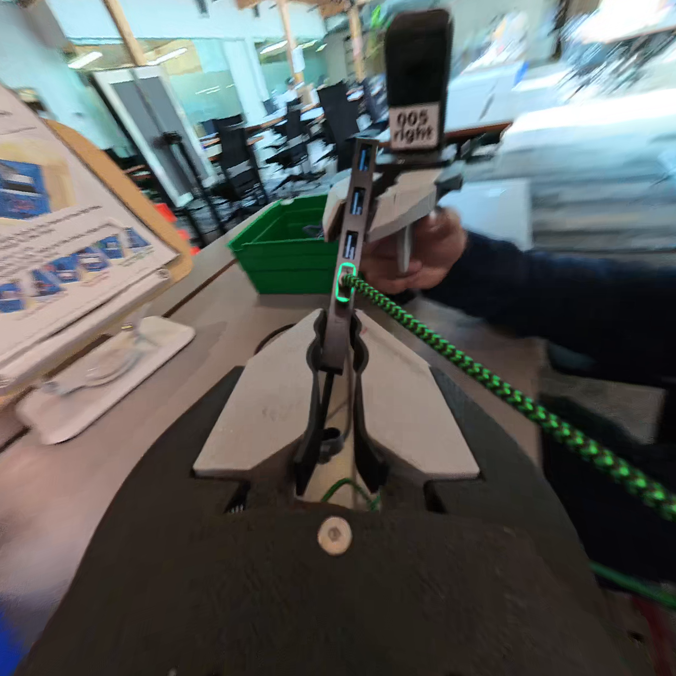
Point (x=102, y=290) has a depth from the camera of 13.4 in.
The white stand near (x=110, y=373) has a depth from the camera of 16.8 in.
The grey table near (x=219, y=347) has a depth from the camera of 17.1 in.
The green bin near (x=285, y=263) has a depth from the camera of 17.9 in.
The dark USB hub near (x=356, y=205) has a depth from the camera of 5.4 in.
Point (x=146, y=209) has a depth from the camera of 15.7 in.
